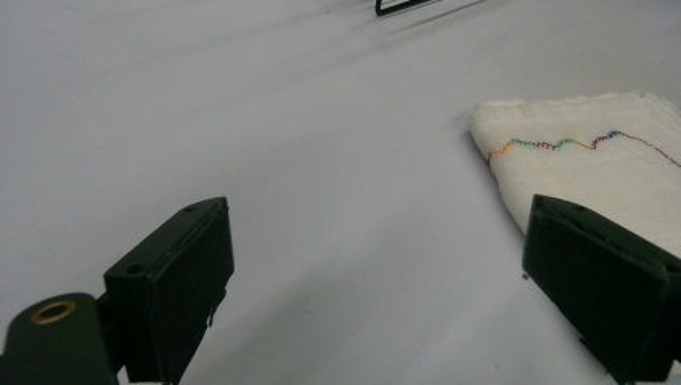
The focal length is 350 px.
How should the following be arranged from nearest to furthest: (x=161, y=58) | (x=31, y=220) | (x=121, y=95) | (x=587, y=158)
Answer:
(x=31, y=220) → (x=587, y=158) → (x=121, y=95) → (x=161, y=58)

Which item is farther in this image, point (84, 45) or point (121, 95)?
point (84, 45)

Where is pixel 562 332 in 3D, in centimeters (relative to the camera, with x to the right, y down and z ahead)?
(8.8, 5.6, 13.7)

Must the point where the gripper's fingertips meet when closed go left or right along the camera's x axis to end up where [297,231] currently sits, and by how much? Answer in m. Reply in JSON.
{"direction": "left", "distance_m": 0.029}

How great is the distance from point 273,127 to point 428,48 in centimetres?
13.9

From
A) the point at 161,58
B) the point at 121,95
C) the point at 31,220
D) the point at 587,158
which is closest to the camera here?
the point at 31,220

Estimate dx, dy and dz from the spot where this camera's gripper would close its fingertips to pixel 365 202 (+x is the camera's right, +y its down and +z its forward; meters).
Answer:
(0.002, -0.003, 0.053)

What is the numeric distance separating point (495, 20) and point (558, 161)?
0.180 meters

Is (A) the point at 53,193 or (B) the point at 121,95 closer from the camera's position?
(A) the point at 53,193

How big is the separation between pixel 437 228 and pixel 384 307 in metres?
0.047

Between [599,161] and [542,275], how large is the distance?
126 mm

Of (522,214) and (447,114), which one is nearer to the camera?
(522,214)

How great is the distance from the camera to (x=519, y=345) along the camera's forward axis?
13.2 centimetres

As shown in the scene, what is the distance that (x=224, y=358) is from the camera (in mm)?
120

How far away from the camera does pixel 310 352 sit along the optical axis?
0.409 feet

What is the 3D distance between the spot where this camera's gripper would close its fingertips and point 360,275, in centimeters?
4.1

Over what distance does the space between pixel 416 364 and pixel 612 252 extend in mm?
81

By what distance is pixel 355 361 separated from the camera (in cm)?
12.4

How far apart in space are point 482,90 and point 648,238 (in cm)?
12.7

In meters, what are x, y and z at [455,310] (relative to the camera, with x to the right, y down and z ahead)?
(0.046, 0.047, 0.139)

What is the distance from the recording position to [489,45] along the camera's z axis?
10.50 inches

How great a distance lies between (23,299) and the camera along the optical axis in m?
0.125

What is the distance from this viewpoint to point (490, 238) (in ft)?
0.528

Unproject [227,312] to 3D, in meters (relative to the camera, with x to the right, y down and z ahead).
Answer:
(-0.043, 0.045, 0.130)

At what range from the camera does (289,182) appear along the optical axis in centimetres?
17.0

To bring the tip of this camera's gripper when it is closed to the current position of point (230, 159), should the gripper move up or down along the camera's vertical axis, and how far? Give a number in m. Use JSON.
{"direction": "up", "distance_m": 0.024}

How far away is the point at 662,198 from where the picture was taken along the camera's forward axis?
161 mm
